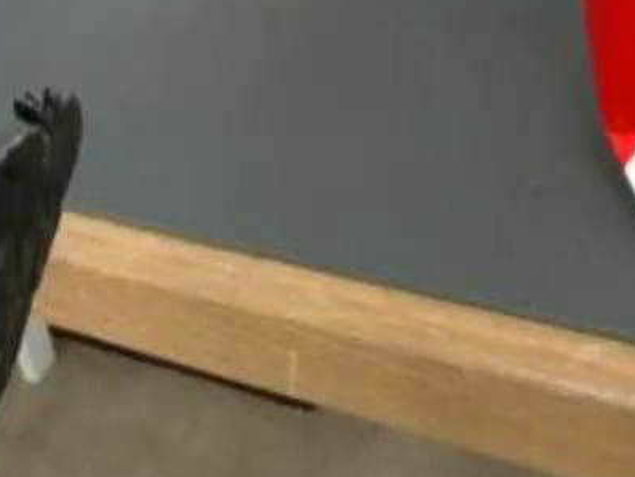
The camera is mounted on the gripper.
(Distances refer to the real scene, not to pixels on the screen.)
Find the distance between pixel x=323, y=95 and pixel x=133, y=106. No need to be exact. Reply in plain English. roughly 0.07 m
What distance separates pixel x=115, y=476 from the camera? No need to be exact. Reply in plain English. I'd estimate 1.26 m.
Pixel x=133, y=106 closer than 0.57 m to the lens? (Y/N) Y.
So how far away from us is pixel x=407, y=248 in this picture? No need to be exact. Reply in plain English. Roughly 0.24 m from the viewpoint.
